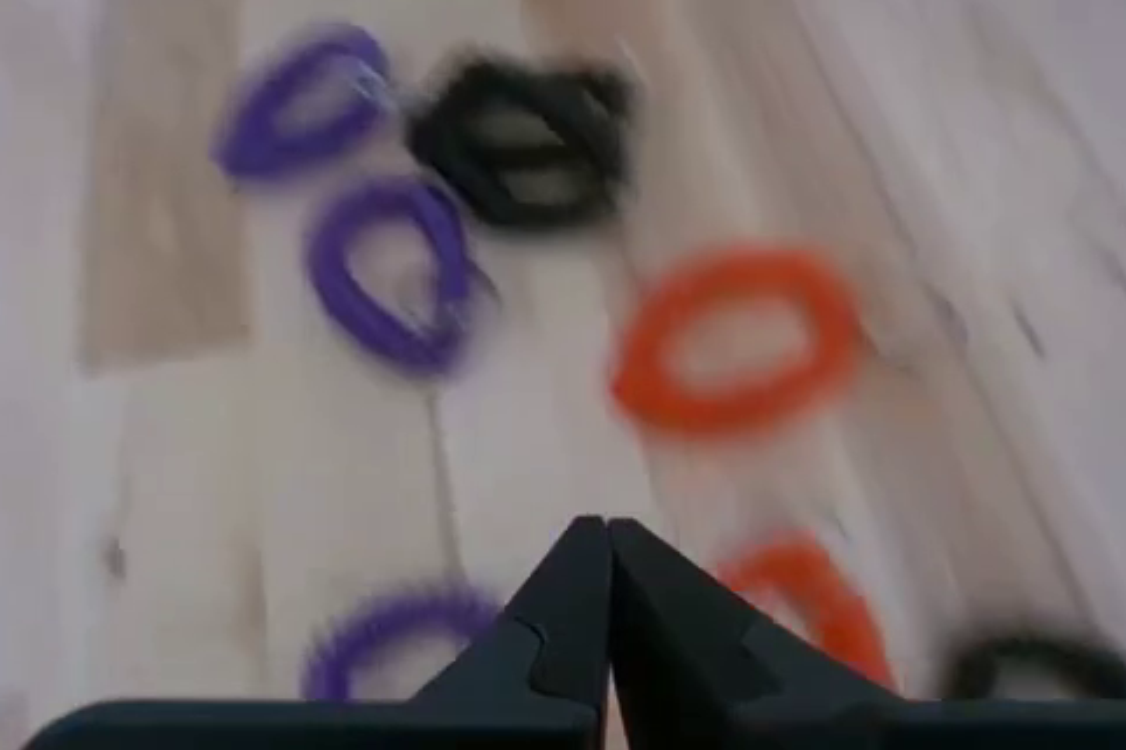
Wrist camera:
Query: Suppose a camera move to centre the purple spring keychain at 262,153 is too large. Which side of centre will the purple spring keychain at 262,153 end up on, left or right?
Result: Right
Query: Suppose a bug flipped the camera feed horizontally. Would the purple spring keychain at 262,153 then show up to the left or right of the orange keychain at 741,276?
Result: Right
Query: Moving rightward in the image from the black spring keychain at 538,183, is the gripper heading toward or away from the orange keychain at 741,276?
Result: Toward
